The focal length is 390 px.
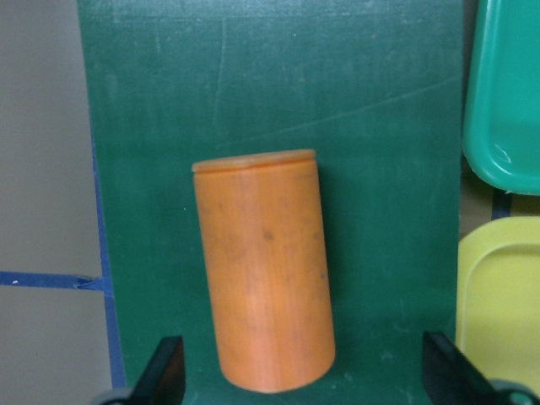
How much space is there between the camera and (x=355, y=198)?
159 mm

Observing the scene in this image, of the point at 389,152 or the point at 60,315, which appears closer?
the point at 389,152

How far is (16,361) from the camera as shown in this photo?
0.273 metres

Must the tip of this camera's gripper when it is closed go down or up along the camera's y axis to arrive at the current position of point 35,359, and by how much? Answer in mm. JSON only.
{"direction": "down", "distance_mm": 52}

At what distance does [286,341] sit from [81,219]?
0.580 ft

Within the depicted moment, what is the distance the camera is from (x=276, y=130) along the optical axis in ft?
0.519

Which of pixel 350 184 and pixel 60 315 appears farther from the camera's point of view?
pixel 60 315

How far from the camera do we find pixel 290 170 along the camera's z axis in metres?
0.127

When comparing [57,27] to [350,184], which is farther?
[57,27]

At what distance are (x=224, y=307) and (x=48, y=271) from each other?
0.180 meters

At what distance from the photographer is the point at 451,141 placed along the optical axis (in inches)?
5.95

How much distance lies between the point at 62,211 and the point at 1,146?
57 mm

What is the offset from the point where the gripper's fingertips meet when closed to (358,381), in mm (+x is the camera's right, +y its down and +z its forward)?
(26, 20, 12)

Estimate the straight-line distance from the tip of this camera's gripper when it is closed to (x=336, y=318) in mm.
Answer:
20

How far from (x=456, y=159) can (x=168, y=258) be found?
12.6 cm

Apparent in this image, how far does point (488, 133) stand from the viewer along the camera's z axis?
192 millimetres

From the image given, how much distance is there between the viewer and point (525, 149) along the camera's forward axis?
20.9 cm

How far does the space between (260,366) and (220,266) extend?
38mm

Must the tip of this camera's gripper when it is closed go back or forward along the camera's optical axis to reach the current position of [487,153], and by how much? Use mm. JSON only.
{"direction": "forward", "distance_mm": 32}

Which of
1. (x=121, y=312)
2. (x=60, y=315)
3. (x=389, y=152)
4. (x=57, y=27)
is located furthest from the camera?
(x=60, y=315)

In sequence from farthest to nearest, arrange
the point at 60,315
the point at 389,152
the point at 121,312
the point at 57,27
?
1. the point at 60,315
2. the point at 57,27
3. the point at 121,312
4. the point at 389,152

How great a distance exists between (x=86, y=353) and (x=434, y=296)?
23.1 cm

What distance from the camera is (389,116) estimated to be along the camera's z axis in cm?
15.2

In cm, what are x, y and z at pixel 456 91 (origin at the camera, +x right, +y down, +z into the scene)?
(6.9, -4.1, 14.8)

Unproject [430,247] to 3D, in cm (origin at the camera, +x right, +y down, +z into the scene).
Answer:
(6.3, 1.9, 15.9)

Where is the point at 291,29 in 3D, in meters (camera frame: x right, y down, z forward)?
(0.006, -0.066, 0.152)

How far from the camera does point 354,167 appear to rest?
157 mm
